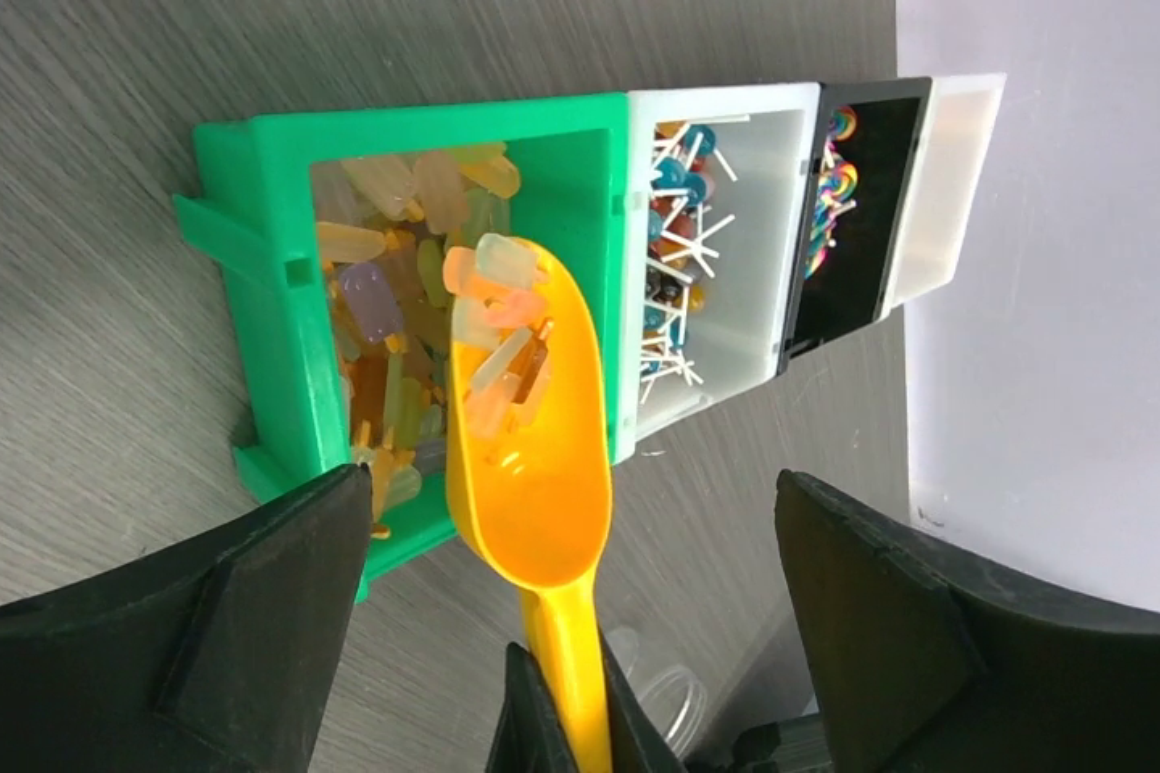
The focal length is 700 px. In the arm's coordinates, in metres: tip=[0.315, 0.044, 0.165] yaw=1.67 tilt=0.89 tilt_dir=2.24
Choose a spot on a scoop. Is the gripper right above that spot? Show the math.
Scoop: pixel (529, 479)
Spot straight below the gripper: (270, 316)
Offset right in the picture: about 0.046 m
Offset up in the picture: about -0.052 m
Picture right, in the arm's axes = (cos(yaw), sin(yaw)) = (cos(1.67), sin(1.67)) = (-0.099, 0.995)
Picture up, in the arm's axes = (-sin(yaw), cos(yaw)) = (-0.995, -0.099)
Move = offset right * picture right + offset up * picture up = 0.046 * (-0.099, 0.995) + (-0.052) * (-0.995, -0.099) = (0.047, 0.051) m
New position = tip + move = (0.315, 0.044) + (0.047, 0.051) = (0.362, 0.095) m
Length of the move = sqrt(0.047^2 + 0.051^2) = 0.069 m
Lined up (within 0.02 m)? 0.069 >= 0.02, so no
